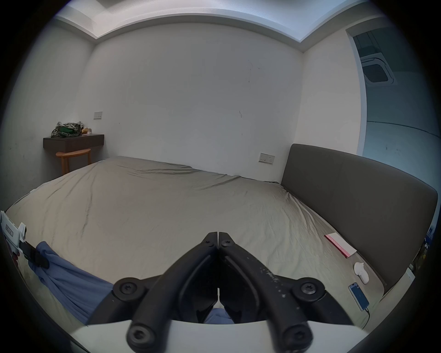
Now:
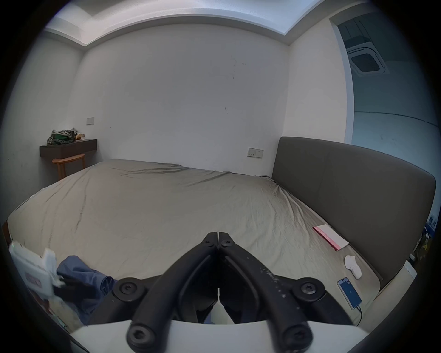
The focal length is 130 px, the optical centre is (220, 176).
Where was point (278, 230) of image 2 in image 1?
[294, 237]
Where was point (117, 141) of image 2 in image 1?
[125, 138]
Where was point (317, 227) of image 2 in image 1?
[328, 235]
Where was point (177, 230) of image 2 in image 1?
[197, 237]
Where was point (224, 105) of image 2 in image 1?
[238, 108]
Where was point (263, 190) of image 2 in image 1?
[274, 196]
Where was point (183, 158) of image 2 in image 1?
[194, 160]
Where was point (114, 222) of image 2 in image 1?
[126, 227]
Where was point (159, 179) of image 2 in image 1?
[170, 180]
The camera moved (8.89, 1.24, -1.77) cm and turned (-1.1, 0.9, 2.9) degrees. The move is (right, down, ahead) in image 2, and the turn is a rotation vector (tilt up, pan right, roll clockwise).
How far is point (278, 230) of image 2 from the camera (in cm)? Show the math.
In image 1: (294, 237)
Lens distortion: too large to triangulate
Depth by eye ~ 55.3 cm
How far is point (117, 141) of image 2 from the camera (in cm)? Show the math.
In image 1: (125, 138)
Lens distortion: too large to triangulate
Depth by eye ~ 118.2 cm
